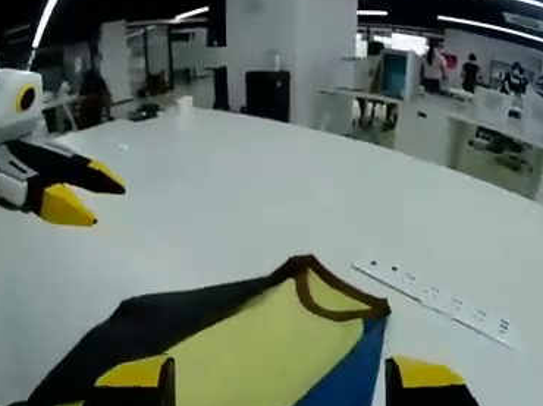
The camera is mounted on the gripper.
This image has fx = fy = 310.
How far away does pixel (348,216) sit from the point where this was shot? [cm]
59.4 cm
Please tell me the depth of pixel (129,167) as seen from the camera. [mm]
866 mm
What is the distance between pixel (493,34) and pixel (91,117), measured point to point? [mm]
7647 mm
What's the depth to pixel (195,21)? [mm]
5245 mm
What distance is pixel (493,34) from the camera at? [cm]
432.2 cm
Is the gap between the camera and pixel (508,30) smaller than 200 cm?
no
